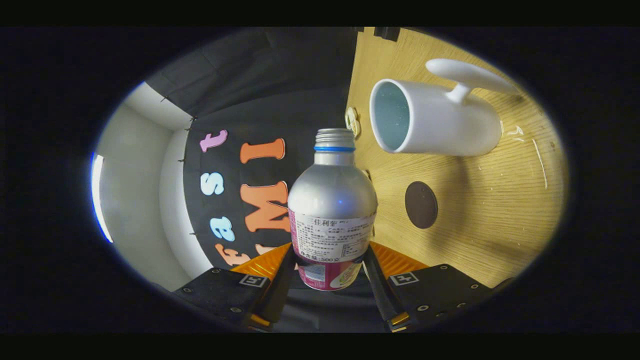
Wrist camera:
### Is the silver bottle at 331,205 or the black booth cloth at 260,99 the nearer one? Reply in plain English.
The silver bottle is closer.

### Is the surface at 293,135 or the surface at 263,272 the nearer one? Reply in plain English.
The surface at 263,272 is closer.

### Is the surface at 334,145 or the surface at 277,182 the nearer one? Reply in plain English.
The surface at 334,145 is closer.

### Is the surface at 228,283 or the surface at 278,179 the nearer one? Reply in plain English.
The surface at 228,283 is closer.

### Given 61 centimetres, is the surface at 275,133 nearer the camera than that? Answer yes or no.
no

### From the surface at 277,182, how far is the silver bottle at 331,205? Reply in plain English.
Just about 81.9 centimetres.

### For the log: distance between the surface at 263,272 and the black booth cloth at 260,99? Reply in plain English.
Straight line: 103.3 centimetres.

